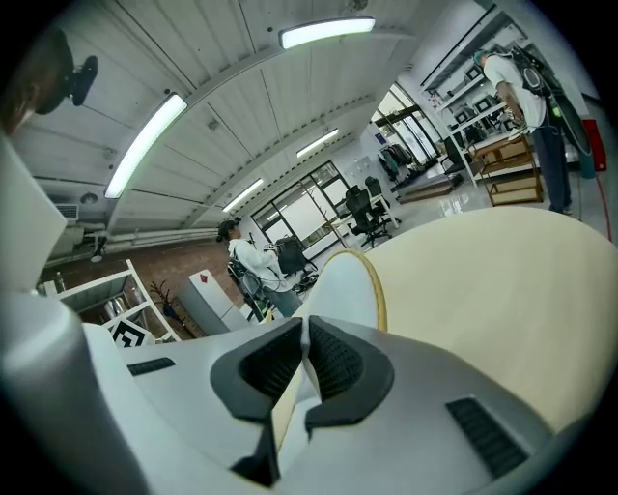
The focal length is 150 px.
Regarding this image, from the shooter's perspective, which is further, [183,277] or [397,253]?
[183,277]

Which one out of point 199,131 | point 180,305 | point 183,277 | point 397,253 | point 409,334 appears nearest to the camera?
point 409,334

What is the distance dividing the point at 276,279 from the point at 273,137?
9.035 ft

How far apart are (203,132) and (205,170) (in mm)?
813

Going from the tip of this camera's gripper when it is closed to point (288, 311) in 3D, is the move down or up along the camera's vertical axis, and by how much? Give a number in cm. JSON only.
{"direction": "down", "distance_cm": 68.6}

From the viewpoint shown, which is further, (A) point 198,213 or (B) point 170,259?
(A) point 198,213

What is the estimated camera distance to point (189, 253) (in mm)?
2894

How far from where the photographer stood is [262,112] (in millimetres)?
1760

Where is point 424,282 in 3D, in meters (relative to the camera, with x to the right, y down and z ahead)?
(0.323, 0.107, 0.325)

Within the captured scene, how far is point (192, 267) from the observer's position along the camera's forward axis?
9.037 feet

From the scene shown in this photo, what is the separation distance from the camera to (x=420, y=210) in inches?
99.95

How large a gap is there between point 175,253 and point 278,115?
3378 millimetres

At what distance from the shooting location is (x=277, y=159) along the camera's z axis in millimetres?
3372

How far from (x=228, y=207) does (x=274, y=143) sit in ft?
5.837

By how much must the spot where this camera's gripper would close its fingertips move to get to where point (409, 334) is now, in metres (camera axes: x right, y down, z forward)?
(0.224, 0.137, 0.129)

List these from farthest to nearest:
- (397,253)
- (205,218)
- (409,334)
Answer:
(205,218)
(397,253)
(409,334)

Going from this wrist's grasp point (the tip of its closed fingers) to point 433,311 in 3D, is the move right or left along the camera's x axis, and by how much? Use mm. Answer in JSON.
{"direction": "right", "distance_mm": 283}

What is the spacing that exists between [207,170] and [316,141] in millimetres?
2388

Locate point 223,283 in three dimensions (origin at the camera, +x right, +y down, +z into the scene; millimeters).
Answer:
(-2093, 1033, 3393)

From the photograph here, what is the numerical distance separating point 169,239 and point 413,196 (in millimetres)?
5785

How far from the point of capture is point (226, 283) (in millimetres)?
3472

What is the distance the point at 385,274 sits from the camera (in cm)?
49.0

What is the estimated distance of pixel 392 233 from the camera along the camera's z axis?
101.24 inches

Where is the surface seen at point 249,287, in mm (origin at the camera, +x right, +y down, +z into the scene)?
(-548, 434, 1354)

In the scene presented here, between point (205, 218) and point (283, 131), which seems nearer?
point (283, 131)

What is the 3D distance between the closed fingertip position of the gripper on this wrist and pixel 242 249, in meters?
1.427

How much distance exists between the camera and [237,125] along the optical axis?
1705mm
